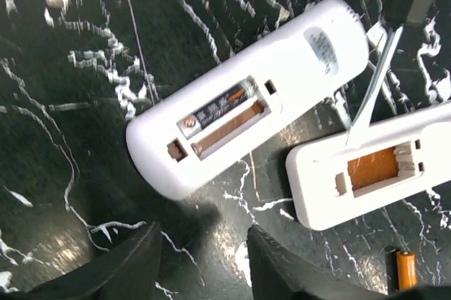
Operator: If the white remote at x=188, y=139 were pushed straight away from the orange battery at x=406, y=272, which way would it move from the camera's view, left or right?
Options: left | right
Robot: left
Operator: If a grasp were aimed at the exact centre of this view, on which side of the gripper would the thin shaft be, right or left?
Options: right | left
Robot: right
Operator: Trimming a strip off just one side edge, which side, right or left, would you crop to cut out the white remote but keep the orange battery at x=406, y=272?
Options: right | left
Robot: left
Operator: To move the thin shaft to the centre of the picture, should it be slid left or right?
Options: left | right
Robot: left
